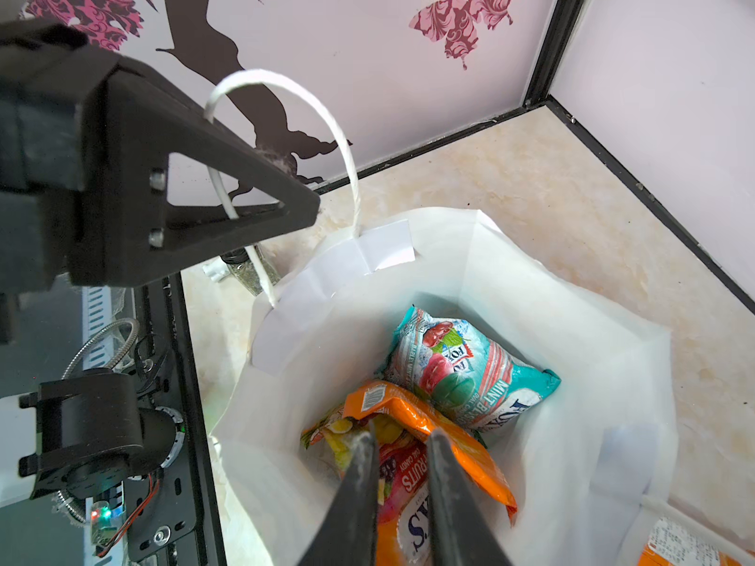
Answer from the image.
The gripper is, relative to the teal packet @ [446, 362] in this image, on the left.
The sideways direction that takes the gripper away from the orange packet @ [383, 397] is right.
